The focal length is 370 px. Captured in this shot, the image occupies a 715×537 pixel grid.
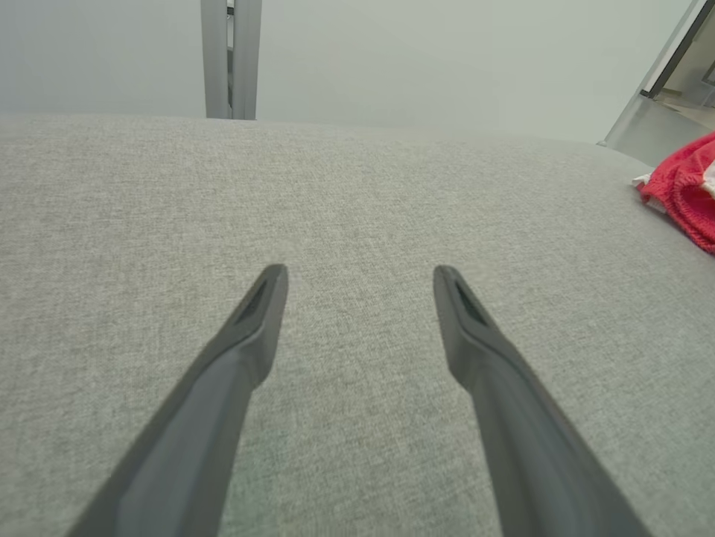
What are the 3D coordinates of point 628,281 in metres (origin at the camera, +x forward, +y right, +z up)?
(0.224, 0.168, -0.008)

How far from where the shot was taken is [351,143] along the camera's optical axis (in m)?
0.290

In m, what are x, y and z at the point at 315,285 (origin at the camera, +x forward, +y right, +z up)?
(0.160, -0.019, -0.007)

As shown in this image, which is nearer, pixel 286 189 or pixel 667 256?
pixel 286 189

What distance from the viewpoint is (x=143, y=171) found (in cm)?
19.6

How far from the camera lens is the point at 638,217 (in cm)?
30.7

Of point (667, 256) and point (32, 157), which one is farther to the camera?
point (667, 256)

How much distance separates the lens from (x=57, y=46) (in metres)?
0.414

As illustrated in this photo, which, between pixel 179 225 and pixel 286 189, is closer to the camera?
pixel 179 225

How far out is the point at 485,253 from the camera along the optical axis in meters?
0.208

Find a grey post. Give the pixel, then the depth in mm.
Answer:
(230, 60), 516 mm

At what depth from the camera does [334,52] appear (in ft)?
1.825

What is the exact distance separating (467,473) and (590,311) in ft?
0.407

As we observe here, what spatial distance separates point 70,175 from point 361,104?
0.544 metres

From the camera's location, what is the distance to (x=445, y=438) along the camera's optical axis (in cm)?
12.5

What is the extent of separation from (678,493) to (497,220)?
0.161 metres

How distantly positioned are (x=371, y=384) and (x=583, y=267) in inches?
6.58

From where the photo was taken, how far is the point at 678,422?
6.16 inches
